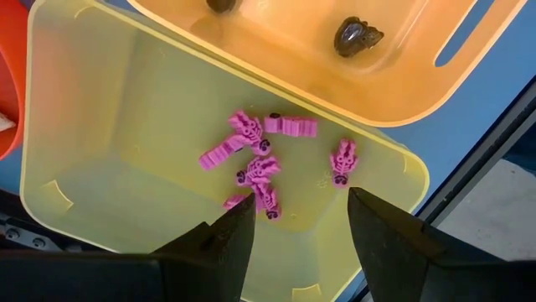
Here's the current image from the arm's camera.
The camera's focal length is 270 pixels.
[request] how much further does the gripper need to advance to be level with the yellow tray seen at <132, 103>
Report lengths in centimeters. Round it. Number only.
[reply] 9
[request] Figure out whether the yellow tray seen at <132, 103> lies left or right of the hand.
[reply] left
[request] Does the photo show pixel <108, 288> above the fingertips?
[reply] no
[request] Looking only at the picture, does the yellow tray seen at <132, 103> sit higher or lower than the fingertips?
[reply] higher
